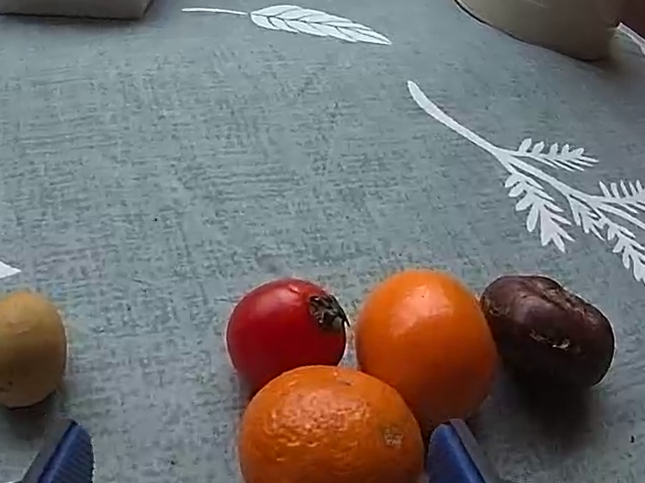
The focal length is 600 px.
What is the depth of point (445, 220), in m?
0.209
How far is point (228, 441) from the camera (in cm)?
14.6
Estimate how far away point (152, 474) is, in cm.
13.7
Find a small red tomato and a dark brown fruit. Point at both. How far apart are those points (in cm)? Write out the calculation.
Small red tomato: at (287, 327), depth ≈ 14.1 cm
Dark brown fruit: at (553, 335), depth ≈ 14.2 cm
Offset across the image ≈ 6.9 cm
Depth offset = 14.2 - 14.1 = 0.1 cm
Total distance = √(offset across the image² + depth offset²) = √(6.9² + 0.1²) = 6.9 cm
